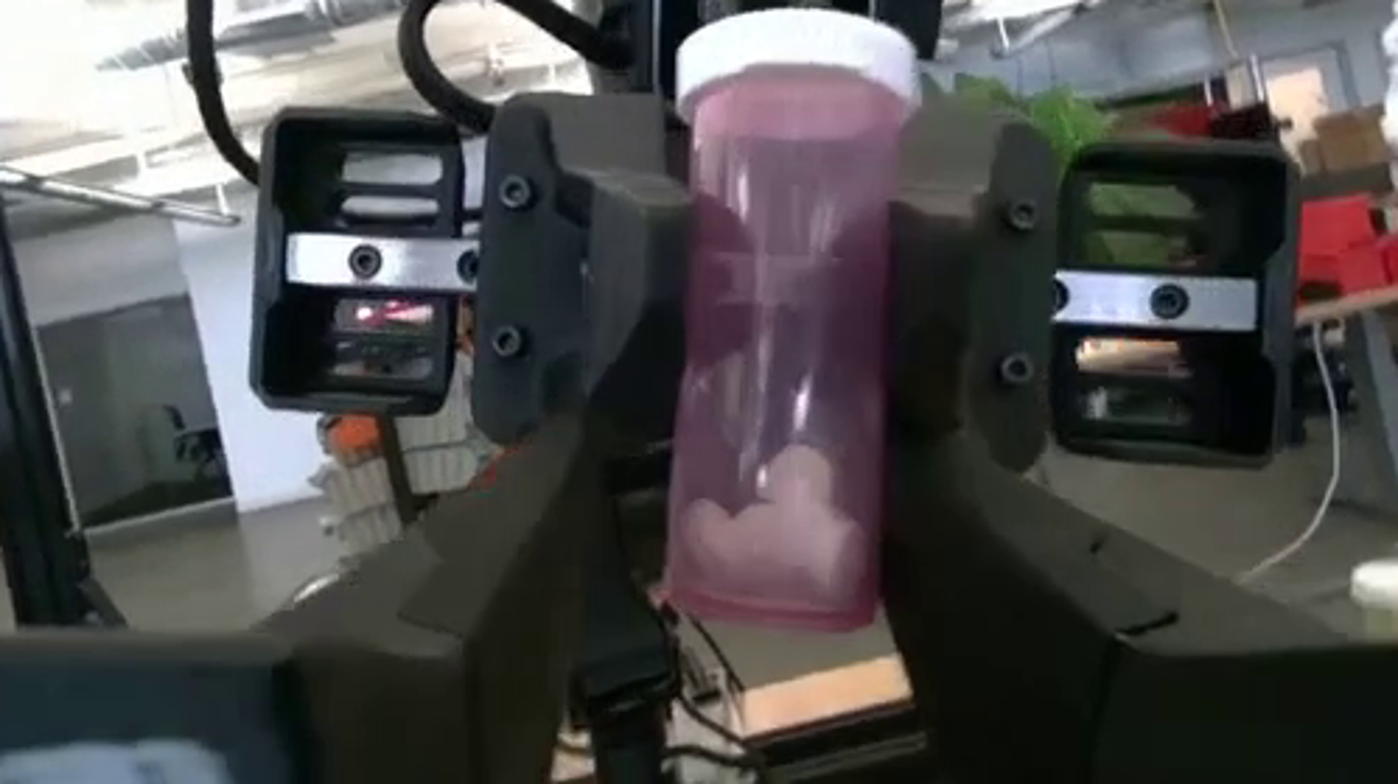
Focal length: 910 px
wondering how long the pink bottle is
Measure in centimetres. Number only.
6.8

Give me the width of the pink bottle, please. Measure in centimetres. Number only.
2.1

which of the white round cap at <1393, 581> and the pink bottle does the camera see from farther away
white round cap

